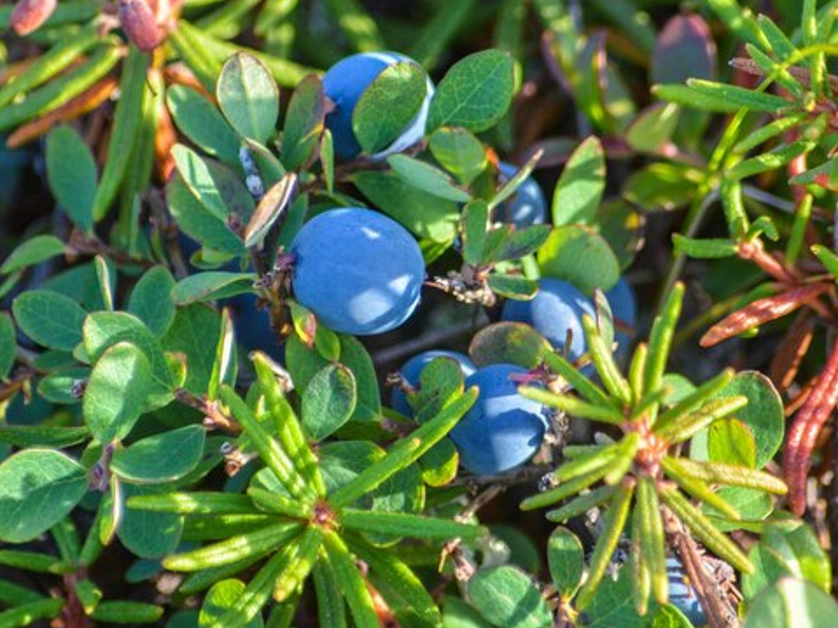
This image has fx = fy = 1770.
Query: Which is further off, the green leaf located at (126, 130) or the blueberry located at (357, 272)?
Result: Probably the green leaf.
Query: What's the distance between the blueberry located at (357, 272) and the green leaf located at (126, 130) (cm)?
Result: Just about 3.9 centimetres.
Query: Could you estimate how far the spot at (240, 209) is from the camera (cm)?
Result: About 13.6 centimetres.
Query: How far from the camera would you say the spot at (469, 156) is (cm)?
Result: 13.7 centimetres or so.
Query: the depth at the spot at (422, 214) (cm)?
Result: Maybe 13.9 centimetres.
